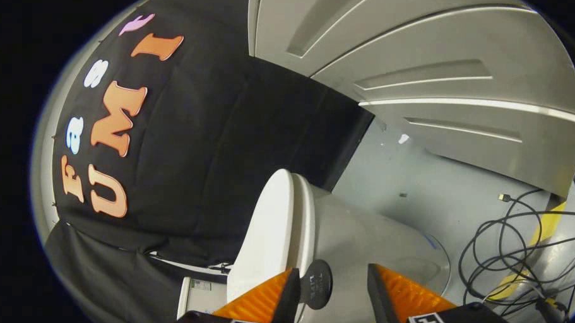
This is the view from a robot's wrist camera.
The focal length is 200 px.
Q1. What's the straight distance from the white tank at x=199, y=293 over to the surface at x=241, y=304? Round it. Say it as you would aloud.
A1. twenty-three inches

Q2. Between the surface at x=191, y=294 and the surface at x=241, y=304, which is further from where the shot was taken?
A2. the surface at x=191, y=294

Q3. how far between the surface at x=278, y=59 and the surface at x=191, y=294
Round it. Say it as you would aloud.
A3. twenty-nine inches

Q4. Which sits closer to the camera, the white tank at x=199, y=293 or the surface at x=278, y=59, in this frame?
A4. the surface at x=278, y=59

Q5. Next: the surface at x=212, y=289 or the surface at x=283, y=50, which is closer to the camera?
A5. the surface at x=283, y=50

Q6. What is the distance between the surface at x=283, y=50 and the surface at x=212, y=289, measured point to point? Round it. Say it as you would aloud.
A6. twenty-nine inches

Q7. Determine whether the surface at x=295, y=64 is positioned at a distance of less than 30 inches from the camera. Write 1 for yes and 0 for no.
A7. 1

